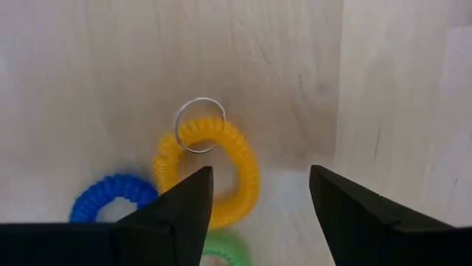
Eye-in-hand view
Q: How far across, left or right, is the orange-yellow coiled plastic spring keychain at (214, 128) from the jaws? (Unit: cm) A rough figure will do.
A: left by 2 cm
